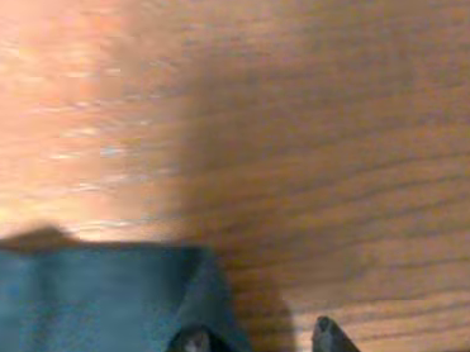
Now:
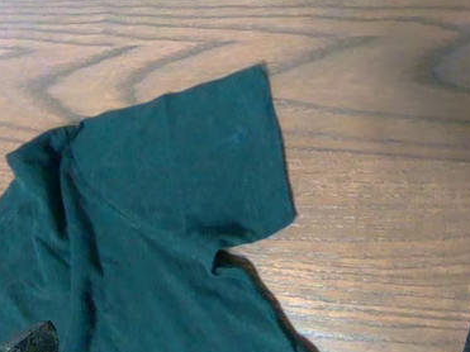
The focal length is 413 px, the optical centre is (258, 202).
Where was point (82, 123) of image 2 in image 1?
out of view
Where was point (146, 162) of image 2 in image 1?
out of view
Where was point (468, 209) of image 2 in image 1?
[346, 78]
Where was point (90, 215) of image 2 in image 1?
out of view
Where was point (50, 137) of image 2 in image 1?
out of view
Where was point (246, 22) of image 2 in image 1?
out of view
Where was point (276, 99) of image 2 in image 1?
out of view
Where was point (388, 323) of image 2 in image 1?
out of view
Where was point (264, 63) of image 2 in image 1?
out of view
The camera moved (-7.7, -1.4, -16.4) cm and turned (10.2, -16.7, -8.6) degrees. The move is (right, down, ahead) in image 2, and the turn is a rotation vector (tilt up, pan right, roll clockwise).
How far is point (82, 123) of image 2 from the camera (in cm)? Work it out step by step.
Match in image 1: out of view, so can't triangulate
Estimated depth ~ 35.7 cm
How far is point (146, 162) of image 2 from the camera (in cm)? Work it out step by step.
Match in image 1: out of view, so can't triangulate
Estimated depth ~ 33.8 cm
